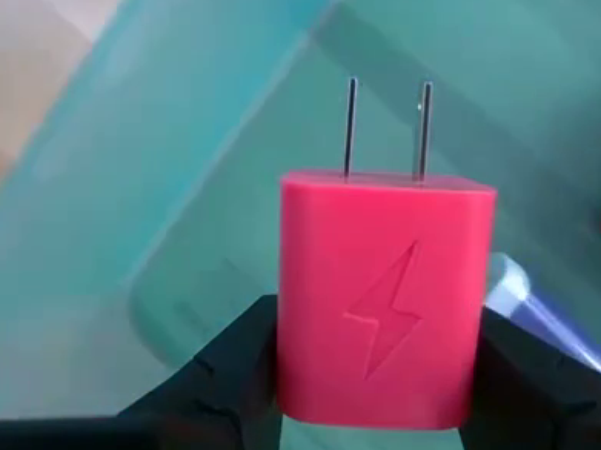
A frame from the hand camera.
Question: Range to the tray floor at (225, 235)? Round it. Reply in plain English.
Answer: The distance from the camera to the tray floor at (225, 235) comes out to 15cm.

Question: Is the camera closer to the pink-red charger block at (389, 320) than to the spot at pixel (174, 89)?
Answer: Yes.

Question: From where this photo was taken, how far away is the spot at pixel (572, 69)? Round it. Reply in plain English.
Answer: The spot at pixel (572, 69) has a depth from the camera of 13cm.

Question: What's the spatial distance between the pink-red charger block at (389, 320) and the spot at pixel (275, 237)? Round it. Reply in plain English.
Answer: The estimated distance from the spot at pixel (275, 237) to the pink-red charger block at (389, 320) is 8cm.

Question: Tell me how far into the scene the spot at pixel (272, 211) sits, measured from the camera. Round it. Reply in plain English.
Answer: The distance between the lens and the spot at pixel (272, 211) is 15cm.

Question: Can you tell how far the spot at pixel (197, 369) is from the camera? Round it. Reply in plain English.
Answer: The depth of the spot at pixel (197, 369) is 7cm.

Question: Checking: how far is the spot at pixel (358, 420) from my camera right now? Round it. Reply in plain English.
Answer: From where the picture was taken, the spot at pixel (358, 420) is about 8cm away.

